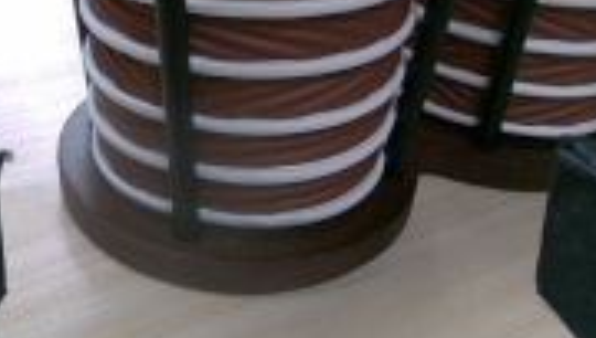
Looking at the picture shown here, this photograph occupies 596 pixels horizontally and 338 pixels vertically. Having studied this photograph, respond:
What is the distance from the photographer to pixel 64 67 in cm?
26.9

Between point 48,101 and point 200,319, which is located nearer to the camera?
point 200,319

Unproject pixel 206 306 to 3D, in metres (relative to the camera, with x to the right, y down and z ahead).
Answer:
(-0.023, 0.034, 0.179)

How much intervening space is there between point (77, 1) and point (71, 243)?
6.8 centimetres

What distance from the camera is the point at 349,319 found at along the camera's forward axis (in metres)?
0.182

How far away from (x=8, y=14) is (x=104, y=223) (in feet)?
0.544

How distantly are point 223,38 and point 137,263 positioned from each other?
0.066 m

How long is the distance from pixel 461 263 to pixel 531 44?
0.066 meters

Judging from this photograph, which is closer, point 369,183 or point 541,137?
point 369,183

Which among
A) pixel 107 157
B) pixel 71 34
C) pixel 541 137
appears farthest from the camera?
pixel 71 34

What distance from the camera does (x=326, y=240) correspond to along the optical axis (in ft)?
0.617

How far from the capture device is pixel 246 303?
7.14 inches

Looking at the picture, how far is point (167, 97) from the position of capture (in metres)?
0.156

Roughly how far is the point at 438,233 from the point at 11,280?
11.8 cm

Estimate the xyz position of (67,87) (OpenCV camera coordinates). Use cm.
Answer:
(-8.6, -3.0, 25.8)

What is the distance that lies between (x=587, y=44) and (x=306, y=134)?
96 millimetres

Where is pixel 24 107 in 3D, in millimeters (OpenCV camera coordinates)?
(-97, -22, 244)

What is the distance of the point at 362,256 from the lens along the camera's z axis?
7.67 inches

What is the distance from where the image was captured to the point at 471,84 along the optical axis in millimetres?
227

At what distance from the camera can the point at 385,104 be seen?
0.188 m

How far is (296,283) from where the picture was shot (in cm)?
18.6

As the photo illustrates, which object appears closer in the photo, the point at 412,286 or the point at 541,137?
the point at 412,286

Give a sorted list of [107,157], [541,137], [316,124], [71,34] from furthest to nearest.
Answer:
[71,34], [541,137], [107,157], [316,124]
